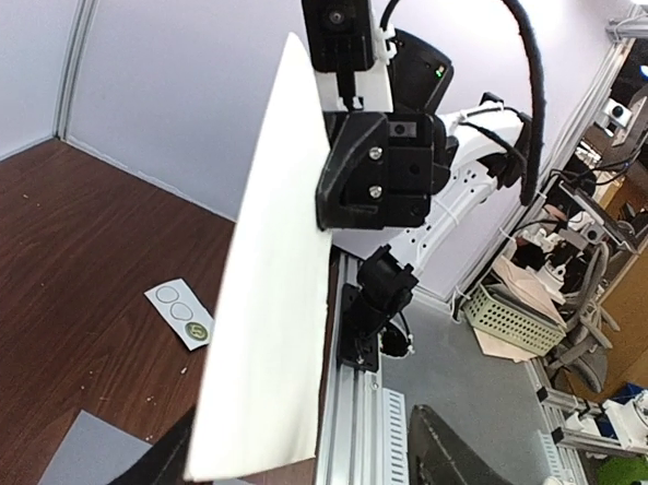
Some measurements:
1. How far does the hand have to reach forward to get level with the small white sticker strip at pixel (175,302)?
About 33.6cm.
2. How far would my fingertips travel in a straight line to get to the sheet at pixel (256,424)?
About 2.8cm.
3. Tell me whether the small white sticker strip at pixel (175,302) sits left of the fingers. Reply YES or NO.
YES.
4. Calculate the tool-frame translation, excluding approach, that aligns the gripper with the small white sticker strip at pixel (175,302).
Left: 18.8cm / down: 19.8cm.
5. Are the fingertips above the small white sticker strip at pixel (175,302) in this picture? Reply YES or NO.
NO.
